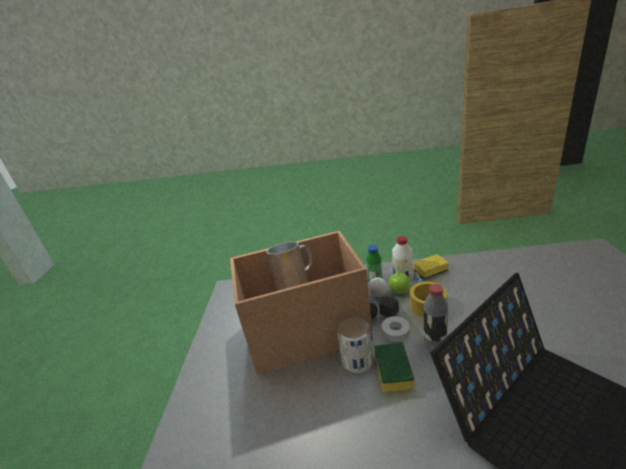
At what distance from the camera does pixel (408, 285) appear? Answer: 1045 mm
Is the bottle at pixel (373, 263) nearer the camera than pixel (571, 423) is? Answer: No
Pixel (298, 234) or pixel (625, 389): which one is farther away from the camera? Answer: Pixel (298, 234)
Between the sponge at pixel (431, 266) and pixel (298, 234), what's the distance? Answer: 1726 mm
